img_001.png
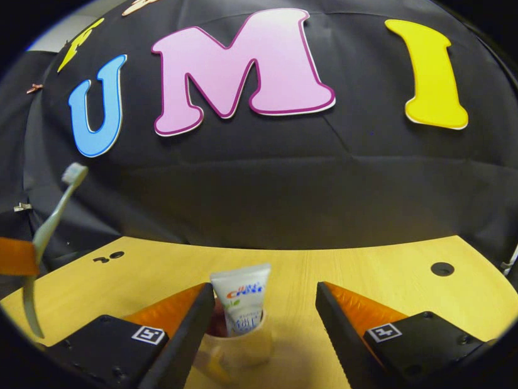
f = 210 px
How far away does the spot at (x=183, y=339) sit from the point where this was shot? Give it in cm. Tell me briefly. I'd estimate 7 cm.
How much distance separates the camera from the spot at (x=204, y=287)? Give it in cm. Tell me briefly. The spot at (x=204, y=287) sits about 13 cm away.
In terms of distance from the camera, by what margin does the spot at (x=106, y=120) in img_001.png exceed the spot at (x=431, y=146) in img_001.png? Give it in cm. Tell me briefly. Close to 9 cm.
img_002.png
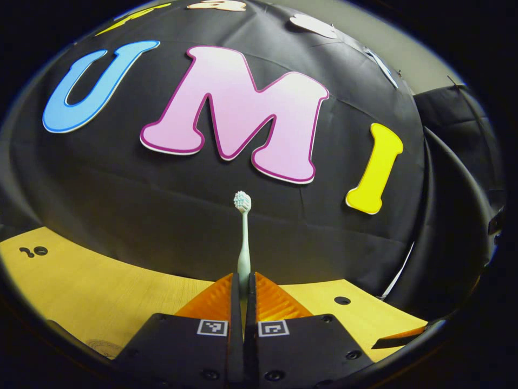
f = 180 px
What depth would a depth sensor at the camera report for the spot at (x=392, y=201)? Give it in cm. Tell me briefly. Somewhere near 47 cm.
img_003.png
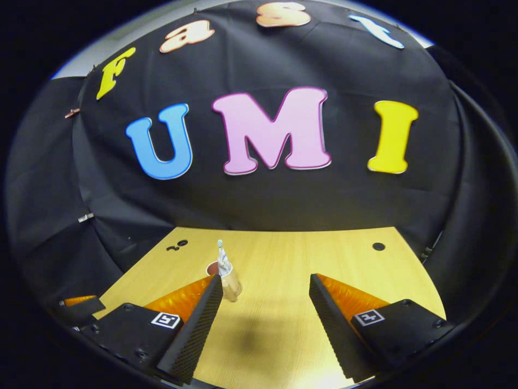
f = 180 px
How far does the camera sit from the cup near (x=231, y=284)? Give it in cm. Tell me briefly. Around 40 cm.
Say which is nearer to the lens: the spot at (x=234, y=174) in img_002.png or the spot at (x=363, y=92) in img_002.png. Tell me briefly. Should be the spot at (x=234, y=174) in img_002.png.
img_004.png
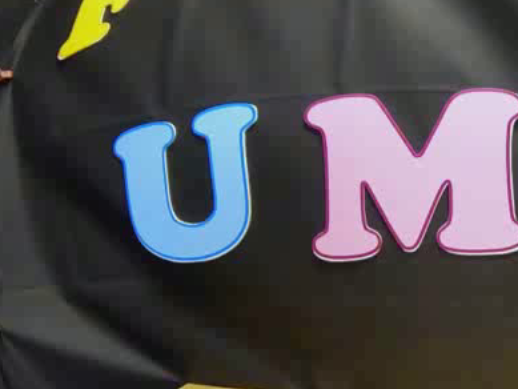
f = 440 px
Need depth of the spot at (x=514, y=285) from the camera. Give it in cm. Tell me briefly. Somewhere near 56 cm.
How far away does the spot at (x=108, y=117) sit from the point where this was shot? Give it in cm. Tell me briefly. It's about 85 cm away.
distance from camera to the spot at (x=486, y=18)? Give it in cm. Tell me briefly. Somewhere near 56 cm.
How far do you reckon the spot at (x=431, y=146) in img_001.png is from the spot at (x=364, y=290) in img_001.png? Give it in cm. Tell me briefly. 32 cm
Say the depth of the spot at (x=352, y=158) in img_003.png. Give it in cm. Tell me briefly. The depth is 50 cm.
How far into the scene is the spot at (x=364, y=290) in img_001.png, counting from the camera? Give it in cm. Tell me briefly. That's 25 cm.
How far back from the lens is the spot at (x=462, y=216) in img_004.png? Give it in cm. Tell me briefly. 59 cm.
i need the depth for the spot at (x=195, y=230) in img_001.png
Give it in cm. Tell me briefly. About 49 cm.
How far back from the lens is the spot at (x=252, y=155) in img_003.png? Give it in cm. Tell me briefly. The depth is 54 cm.
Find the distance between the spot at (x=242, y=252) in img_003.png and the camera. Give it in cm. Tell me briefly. It's roughly 63 cm from the lens.
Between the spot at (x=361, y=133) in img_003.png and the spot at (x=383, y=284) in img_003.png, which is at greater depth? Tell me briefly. The spot at (x=361, y=133) in img_003.png.
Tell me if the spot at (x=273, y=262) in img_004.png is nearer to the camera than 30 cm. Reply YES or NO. NO.
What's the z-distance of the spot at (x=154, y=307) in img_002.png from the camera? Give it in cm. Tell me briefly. That's 21 cm.
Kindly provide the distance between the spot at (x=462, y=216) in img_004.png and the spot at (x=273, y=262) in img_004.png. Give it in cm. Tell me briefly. The distance is about 33 cm.
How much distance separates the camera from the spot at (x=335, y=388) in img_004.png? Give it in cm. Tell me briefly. The spot at (x=335, y=388) in img_004.png sits about 73 cm away.
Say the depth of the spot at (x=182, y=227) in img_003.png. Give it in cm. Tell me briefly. Close to 87 cm.
